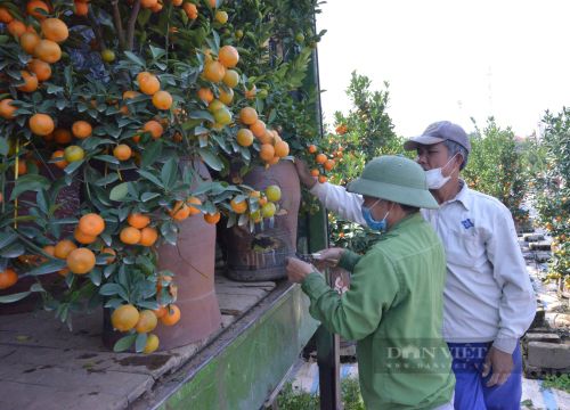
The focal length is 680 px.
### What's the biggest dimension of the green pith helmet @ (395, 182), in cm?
It measures roughly 25.4 centimetres.

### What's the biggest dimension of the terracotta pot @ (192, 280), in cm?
It measures roughly 51.5 centimetres.

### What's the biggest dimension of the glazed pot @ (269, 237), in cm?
It measures roughly 48.0 centimetres.

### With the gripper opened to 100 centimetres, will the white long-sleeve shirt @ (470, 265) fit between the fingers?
yes

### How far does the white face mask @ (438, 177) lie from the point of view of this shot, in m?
I'd estimate 2.655 metres.

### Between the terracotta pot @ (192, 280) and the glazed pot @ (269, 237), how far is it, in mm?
686 millimetres

